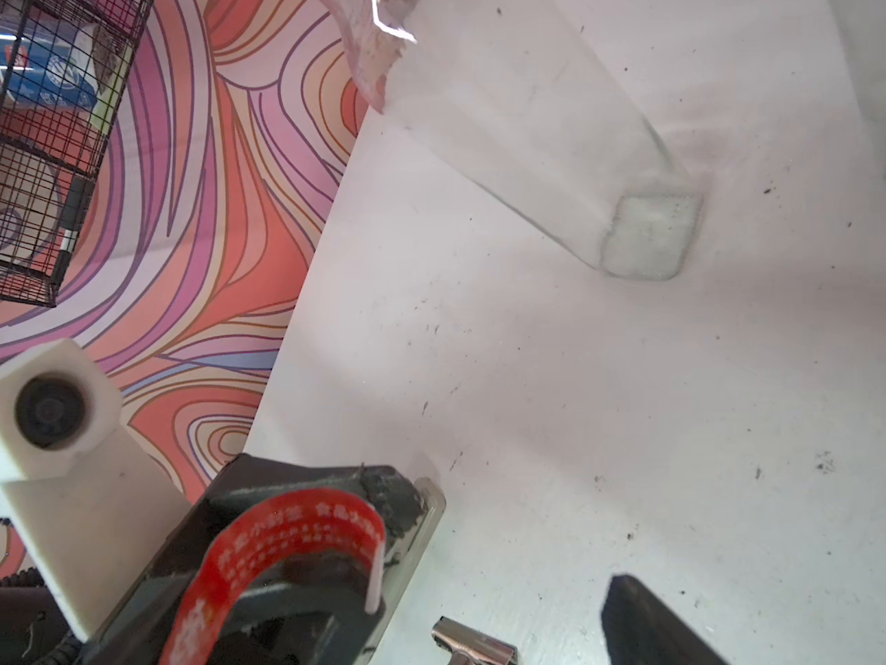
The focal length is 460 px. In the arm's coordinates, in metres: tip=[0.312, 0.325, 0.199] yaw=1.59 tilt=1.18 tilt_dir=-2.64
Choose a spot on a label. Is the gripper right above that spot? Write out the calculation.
Label: at (268, 555)
Going straight down, the gripper lands at: (722, 608)
Offset right in the image ≈ -0.026 m
Offset up in the image ≈ 0.008 m
Image right, in the arm's axes = (cos(yaw), sin(yaw)) = (cos(1.59), sin(1.59)) = (-0.019, 1.000)
Image up, in the arm's axes = (-sin(yaw), cos(yaw)) = (-1.000, -0.019)
Move = offset right * image right + offset up * image up = -0.026 * (-0.019, 1.000) + 0.008 * (-1.000, -0.019) = (-0.008, -0.026) m
Goal = tip + move = (0.312, 0.325) + (-0.008, -0.026) = (0.304, 0.299) m
Length of the move = sqrt((-0.008)^2 + (-0.026)^2) = 0.027 m
Lined up (within 0.02 m)? 0.027 >= 0.02, so no
